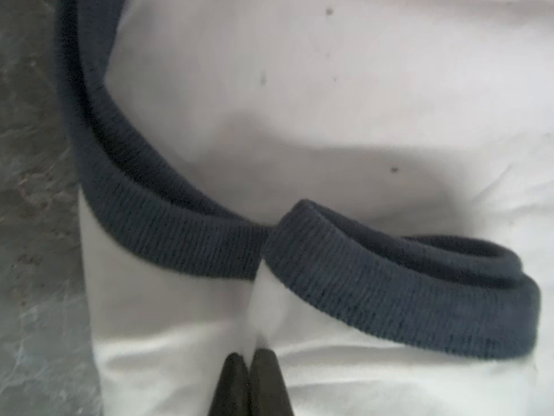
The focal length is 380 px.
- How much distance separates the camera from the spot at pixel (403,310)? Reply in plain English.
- The photo places the spot at pixel (403,310) at a depth of 96 millimetres.
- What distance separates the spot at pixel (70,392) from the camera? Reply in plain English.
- Seen from the camera, the spot at pixel (70,392) lies at a depth of 117 millimetres.
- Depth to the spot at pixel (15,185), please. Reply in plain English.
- The camera sees the spot at pixel (15,185) at a depth of 101 millimetres.
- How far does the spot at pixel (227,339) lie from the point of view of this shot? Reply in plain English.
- Judging by eye, the spot at pixel (227,339) is 110 millimetres from the camera.
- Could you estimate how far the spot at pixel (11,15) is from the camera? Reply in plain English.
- The estimated depth of the spot at pixel (11,15) from the camera is 91 millimetres.
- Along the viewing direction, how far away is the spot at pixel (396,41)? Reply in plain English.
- The photo places the spot at pixel (396,41) at a depth of 108 millimetres.
